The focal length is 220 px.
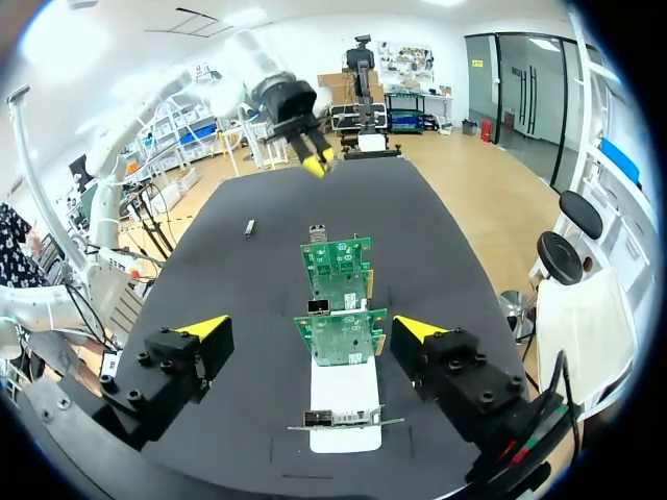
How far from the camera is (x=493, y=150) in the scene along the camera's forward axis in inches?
100.31

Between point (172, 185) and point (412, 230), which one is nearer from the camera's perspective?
point (412, 230)

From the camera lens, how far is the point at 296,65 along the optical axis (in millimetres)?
2754

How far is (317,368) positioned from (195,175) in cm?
370.9

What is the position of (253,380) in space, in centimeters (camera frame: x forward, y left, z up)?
(23.8, 8.6, -18.1)

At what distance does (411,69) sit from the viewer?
2.779 metres

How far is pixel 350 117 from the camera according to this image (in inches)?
104.20

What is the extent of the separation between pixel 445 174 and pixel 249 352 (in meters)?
2.507

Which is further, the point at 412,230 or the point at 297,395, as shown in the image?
the point at 412,230

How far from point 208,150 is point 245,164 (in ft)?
5.318

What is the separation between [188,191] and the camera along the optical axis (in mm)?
2903

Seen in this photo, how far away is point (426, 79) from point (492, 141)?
1665mm

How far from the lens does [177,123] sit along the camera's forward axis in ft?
11.077

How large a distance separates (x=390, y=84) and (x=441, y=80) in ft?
3.655

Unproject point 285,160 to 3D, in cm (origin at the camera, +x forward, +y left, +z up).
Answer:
(265.1, 44.2, 104.9)

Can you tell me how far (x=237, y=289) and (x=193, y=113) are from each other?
175.32 inches

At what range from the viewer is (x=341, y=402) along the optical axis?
19.9cm

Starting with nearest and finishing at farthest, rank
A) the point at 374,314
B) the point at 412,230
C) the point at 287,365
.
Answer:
the point at 374,314, the point at 287,365, the point at 412,230

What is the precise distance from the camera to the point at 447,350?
63 mm

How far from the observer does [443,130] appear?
3122 mm

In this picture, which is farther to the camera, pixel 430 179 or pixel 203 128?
pixel 203 128

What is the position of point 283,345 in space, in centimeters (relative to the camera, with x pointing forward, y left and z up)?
(27.6, 4.9, -14.0)

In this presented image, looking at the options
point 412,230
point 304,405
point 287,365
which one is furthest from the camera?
point 412,230
